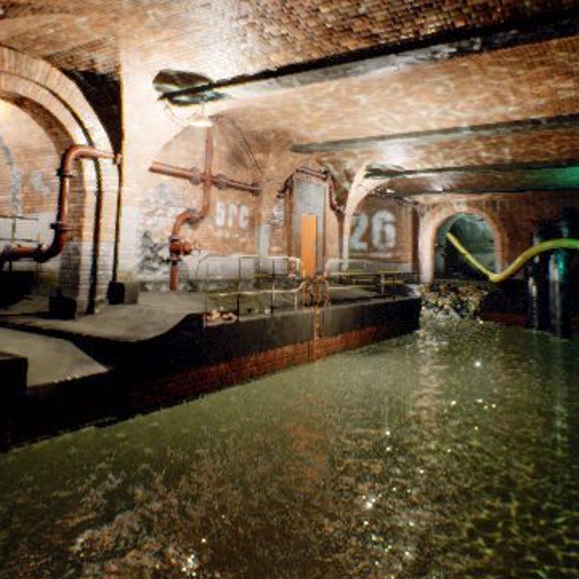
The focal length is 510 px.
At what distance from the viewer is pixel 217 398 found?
1014 cm

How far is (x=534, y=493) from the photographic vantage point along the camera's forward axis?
53.4 feet

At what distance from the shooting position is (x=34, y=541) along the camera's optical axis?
7.37m

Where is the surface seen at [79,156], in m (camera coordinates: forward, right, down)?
(9.62, -4.13, -2.64)

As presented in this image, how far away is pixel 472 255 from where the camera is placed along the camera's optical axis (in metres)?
35.6

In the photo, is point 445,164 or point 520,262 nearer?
point 445,164

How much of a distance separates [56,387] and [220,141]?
25.9 feet

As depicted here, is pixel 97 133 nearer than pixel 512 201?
Yes

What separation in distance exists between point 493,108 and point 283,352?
7.01m

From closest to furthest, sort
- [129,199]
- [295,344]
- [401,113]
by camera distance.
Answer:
1. [129,199]
2. [401,113]
3. [295,344]

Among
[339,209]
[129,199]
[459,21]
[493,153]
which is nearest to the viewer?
[459,21]

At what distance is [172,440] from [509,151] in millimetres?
12057

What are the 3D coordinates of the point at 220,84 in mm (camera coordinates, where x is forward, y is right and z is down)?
(8761, -1258, -3740)

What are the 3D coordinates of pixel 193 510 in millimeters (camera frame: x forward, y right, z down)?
(9801, -1726, 3779)

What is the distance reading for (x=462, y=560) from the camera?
12620 mm

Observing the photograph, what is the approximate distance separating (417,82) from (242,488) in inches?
345

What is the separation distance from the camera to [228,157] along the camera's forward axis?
13374 millimetres

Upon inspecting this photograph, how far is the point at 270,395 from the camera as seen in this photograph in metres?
11.7

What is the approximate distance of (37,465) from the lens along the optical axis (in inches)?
286

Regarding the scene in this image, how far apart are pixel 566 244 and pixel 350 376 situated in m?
11.6

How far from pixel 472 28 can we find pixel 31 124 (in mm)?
9243

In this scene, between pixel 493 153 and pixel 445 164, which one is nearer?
pixel 493 153

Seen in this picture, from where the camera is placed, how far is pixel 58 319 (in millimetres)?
9903
